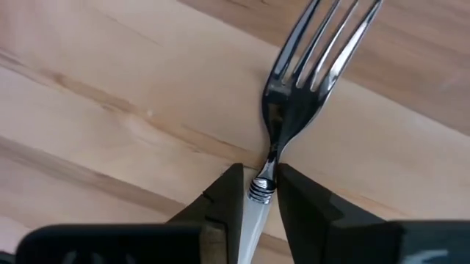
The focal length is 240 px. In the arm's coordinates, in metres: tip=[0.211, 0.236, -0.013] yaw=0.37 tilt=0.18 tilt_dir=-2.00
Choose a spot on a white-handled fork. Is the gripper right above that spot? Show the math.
White-handled fork: pixel (283, 125)
Where the gripper would land: (263, 172)
Error right in the image ≈ 0.006 m
Error up in the image ≈ 0.028 m
Image right, in the arm's axes = (cos(yaw), sin(yaw)) = (cos(0.37), sin(0.37)) = (0.932, 0.362)
Image up, in the arm's axes = (-sin(yaw), cos(yaw)) = (-0.362, 0.932)
Move = error right * image right + error up * image up = 0.006 * (0.932, 0.362) + 0.028 * (-0.362, 0.932) = (-0.005, 0.028) m
New position = tip + move = (0.211, 0.236) + (-0.005, 0.028) = (0.206, 0.264) m
Distance to move = sqrt((-0.005)^2 + 0.028^2) = 0.028 m
Lined up (within 0.02 m)? 0.028 >= 0.02, so no
